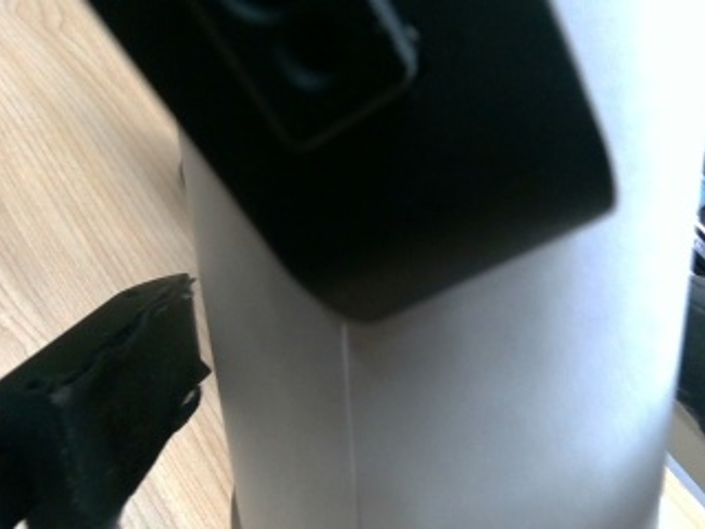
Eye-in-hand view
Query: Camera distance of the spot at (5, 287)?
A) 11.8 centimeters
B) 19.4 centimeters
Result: B) 19.4 centimeters
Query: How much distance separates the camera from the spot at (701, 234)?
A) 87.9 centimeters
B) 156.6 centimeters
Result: B) 156.6 centimeters
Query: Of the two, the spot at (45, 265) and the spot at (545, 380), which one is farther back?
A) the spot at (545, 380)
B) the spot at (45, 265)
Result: B) the spot at (45, 265)
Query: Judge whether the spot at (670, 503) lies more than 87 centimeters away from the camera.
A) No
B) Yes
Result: A) No
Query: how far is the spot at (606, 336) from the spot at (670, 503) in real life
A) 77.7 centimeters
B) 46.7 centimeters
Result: B) 46.7 centimeters
